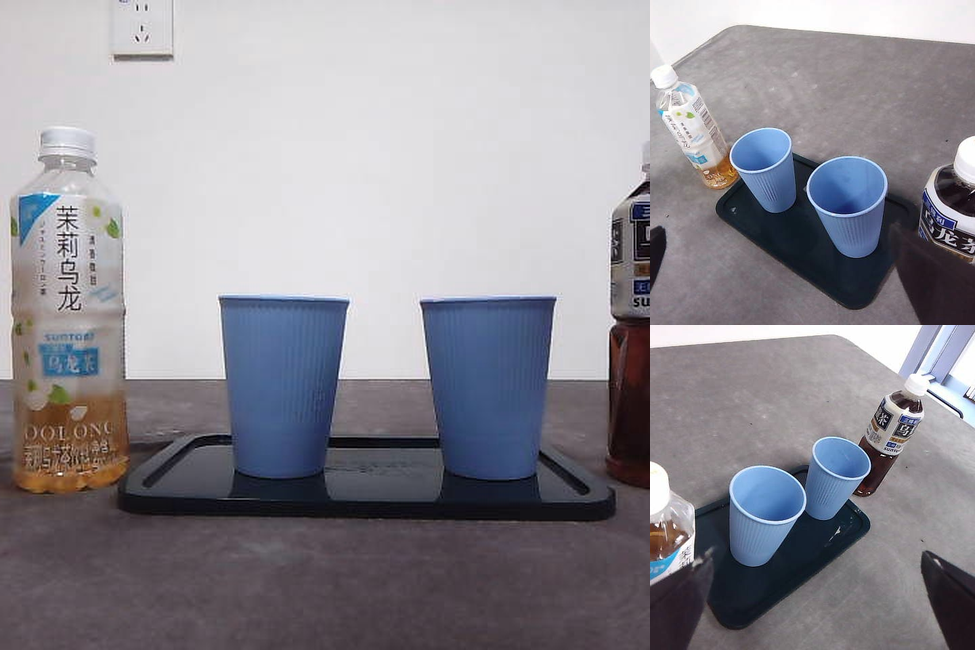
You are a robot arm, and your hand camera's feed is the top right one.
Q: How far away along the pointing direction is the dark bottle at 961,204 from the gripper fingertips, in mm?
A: 76 mm
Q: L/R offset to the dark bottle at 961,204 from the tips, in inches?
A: right 5 in
